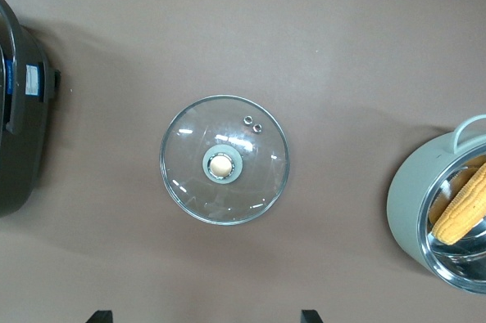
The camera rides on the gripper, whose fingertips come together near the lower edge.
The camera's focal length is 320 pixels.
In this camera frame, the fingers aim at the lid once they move up.
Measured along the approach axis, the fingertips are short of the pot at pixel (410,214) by 323 millimetres.
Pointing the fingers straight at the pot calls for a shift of 290 millimetres to the right and 7 millimetres up.
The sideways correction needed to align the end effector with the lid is 5 millimetres to the right.
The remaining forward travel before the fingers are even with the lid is 384 millimetres.
